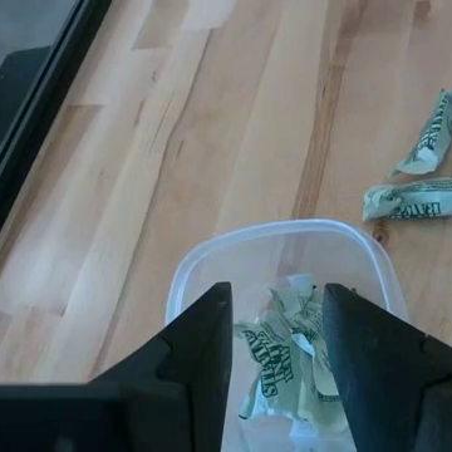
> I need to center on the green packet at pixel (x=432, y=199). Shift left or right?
right
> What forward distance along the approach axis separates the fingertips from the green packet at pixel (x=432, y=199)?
82 millimeters
